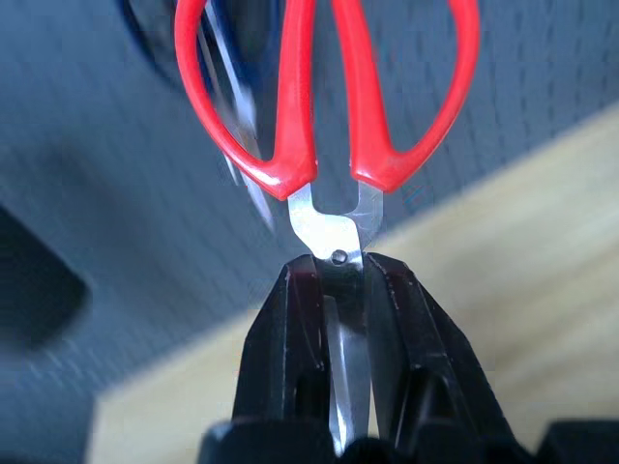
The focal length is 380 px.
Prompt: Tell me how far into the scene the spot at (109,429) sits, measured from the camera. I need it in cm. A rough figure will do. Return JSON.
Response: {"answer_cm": 38}

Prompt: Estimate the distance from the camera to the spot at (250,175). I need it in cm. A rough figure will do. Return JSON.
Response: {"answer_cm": 10}

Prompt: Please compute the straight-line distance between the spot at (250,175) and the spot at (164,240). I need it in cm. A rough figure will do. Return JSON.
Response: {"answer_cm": 24}

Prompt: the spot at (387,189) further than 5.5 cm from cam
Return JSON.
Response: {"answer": true}

